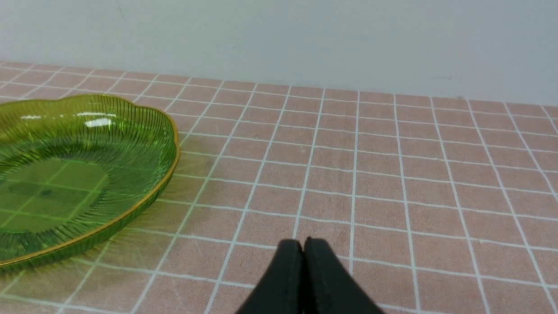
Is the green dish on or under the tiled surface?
On

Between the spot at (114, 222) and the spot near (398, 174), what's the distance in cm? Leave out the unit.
26.7

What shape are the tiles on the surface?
The tiles are square.

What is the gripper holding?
The gripper isn't holding anything.

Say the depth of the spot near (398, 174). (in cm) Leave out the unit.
41.3

